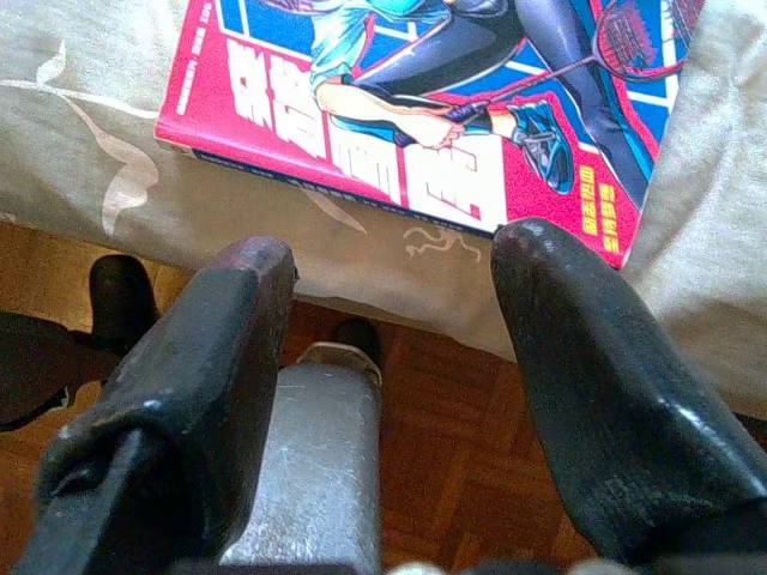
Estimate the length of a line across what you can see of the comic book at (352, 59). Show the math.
Real size ≈ 20.0 cm
Edge pixels: (185, 20), (662, 134)
Size in the image = √((662 − 185)² + (134 − 20)²) = 490 px
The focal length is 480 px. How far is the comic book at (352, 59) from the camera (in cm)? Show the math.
Depth = focal length × real size / size in the image = 480 × 20.0 / 490 = 19.6 cm
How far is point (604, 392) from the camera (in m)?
0.06
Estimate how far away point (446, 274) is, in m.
0.22
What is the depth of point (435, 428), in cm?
66.3
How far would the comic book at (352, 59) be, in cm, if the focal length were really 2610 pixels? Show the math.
Depth = focal length × real size / size in the image = 2610 × 20.0 / 490 = 106.5 cm
